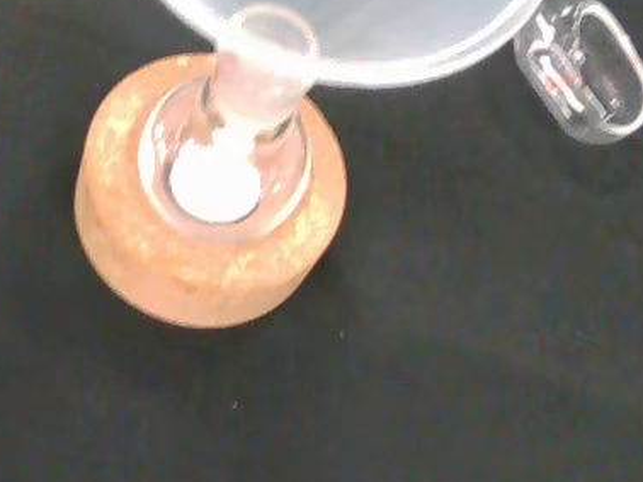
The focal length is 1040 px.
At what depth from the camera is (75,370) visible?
0.296 metres

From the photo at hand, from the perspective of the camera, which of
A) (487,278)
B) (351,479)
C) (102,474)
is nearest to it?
(102,474)

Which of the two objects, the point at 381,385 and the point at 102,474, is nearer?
the point at 102,474

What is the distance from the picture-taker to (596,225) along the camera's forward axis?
14.93 inches

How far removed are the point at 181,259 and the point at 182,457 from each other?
0.185 ft

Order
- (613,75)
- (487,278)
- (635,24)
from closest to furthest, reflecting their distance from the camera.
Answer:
(487,278)
(613,75)
(635,24)

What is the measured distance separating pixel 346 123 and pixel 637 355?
0.126 metres

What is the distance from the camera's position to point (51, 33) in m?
0.338

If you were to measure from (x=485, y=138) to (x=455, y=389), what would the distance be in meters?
0.097

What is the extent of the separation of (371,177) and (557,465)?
0.361 feet

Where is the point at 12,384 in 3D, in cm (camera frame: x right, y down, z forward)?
(-8.6, 4.0, 28.9)

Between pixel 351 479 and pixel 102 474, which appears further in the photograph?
pixel 351 479

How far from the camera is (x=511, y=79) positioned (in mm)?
395

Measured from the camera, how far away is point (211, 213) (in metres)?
0.295

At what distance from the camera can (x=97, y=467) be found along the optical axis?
28.7 centimetres

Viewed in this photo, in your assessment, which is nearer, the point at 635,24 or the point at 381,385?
the point at 381,385

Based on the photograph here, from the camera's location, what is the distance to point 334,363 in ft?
1.061

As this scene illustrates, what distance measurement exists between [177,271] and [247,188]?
1.25 inches

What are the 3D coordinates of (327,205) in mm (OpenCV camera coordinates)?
(2, -11, 310)

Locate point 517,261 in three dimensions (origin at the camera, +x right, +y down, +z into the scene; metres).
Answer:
(0.067, 0.007, 0.362)

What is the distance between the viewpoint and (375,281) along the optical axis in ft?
1.114

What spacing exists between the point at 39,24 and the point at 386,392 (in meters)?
0.164

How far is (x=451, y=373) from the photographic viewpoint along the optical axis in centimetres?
33.6
